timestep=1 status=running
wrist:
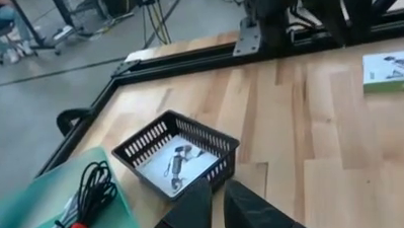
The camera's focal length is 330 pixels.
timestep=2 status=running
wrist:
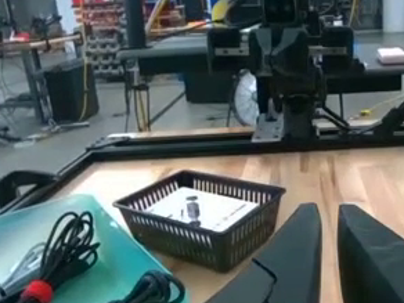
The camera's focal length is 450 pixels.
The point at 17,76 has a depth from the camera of 210.9 in.
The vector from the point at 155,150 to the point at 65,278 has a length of 20.3 in.
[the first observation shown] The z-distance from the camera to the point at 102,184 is 20.8 in.
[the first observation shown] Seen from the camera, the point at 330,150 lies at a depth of 20.7 in.
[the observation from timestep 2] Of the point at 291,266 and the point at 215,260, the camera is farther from the point at 215,260.
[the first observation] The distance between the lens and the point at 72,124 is 33.1 in.
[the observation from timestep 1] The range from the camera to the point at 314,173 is 19.4 in.
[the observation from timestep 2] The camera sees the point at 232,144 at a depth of 38.4 in.
